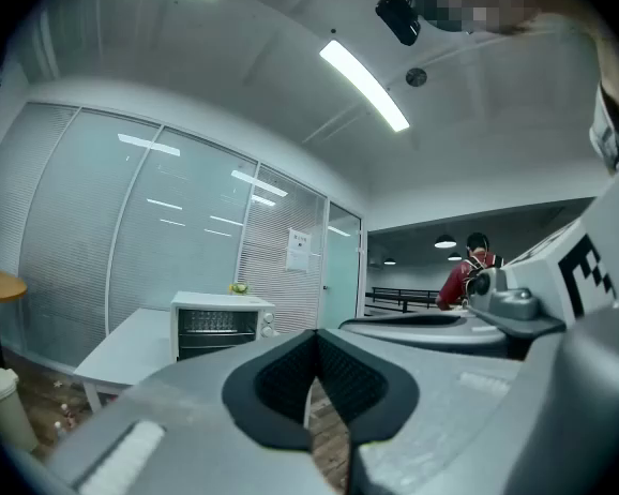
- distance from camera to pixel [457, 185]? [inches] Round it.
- I'd estimate 70 in.
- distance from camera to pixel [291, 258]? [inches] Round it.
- I'd estimate 72 in.
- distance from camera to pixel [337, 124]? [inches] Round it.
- I'd estimate 83 in.
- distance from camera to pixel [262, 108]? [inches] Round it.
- I'd estimate 68 in.
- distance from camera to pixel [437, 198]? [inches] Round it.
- I'd estimate 79 in.
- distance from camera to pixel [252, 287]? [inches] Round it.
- I'd estimate 59 in.
